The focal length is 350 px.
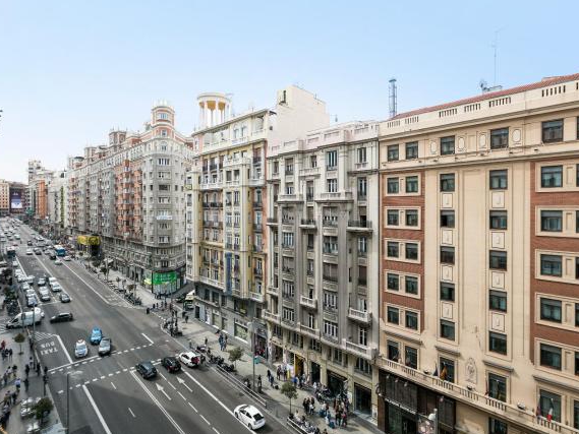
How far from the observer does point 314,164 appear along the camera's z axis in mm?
43257

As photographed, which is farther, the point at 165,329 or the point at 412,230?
the point at 165,329

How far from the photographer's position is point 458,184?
3028 cm

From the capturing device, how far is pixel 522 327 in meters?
26.4

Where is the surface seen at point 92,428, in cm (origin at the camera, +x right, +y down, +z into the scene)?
(-1946, 2087, 3412)

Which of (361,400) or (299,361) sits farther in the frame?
(299,361)

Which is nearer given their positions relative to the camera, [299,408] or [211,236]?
[299,408]

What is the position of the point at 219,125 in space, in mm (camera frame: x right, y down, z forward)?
(-12310, -16076, 61017)

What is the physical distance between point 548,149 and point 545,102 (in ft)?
11.5

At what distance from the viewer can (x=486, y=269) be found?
93.1ft

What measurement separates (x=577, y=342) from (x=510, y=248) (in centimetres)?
756

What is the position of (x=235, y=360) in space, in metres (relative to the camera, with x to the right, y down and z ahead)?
(-7.43, 19.78, 47.60)

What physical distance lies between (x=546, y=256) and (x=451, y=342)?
10620mm

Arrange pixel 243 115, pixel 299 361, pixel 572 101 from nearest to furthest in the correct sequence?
pixel 572 101
pixel 299 361
pixel 243 115

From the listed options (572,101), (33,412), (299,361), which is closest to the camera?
(572,101)

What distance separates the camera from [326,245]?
1577 inches

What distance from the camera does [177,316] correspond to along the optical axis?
69.7 meters

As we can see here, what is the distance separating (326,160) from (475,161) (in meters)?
16.4

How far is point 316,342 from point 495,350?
2046cm

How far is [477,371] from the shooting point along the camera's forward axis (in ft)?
93.9

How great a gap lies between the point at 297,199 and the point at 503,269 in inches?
936

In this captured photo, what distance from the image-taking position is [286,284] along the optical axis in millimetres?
45482

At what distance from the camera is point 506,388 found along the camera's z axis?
88.9ft
